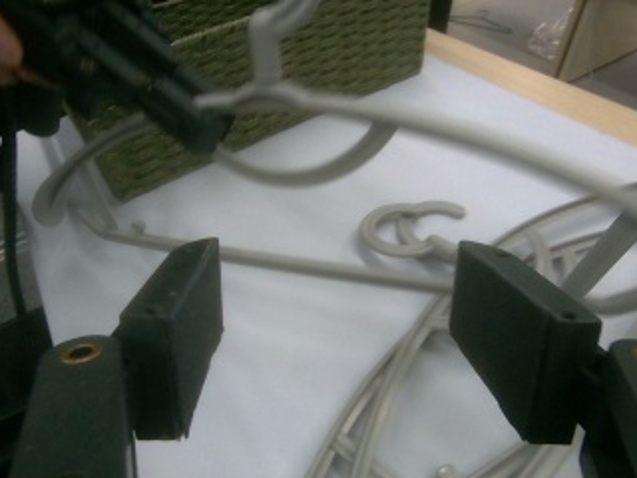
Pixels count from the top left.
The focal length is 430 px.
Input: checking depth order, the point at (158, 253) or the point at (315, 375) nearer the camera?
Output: The point at (315, 375).
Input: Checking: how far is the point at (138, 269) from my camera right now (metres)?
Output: 0.332 meters.
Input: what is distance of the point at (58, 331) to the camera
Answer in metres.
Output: 0.297 meters.
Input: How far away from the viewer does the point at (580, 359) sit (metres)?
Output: 0.074 meters.
